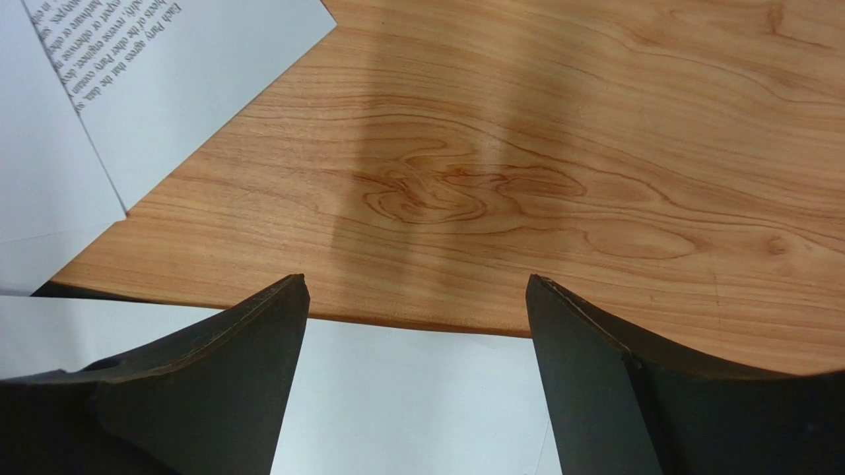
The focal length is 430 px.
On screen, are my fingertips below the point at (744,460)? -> no
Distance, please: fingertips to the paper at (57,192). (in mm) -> 146
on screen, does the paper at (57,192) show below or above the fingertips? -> above
